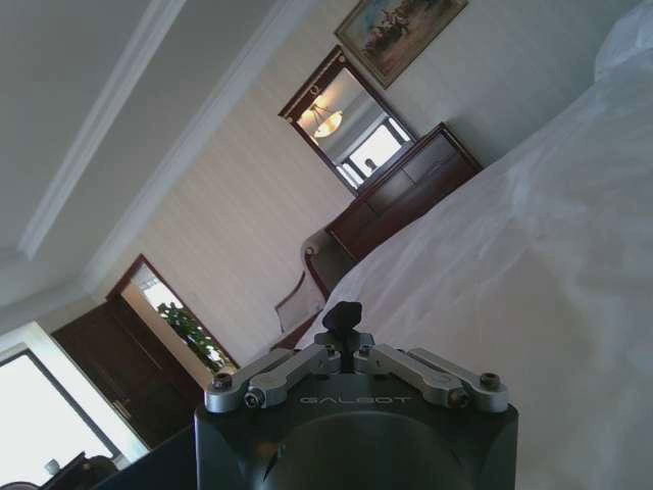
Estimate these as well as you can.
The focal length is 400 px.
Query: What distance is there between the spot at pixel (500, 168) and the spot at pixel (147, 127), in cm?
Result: The distance is about 307.3 centimetres.
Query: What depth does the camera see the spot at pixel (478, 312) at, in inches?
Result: 15.1 inches, roughly.
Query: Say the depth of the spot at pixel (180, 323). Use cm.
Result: About 496.9 centimetres from the camera.
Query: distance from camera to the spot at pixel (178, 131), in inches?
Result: Close to 145.5 inches.
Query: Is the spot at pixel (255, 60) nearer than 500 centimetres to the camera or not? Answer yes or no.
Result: Yes.
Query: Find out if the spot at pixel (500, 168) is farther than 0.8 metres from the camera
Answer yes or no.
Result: Yes.
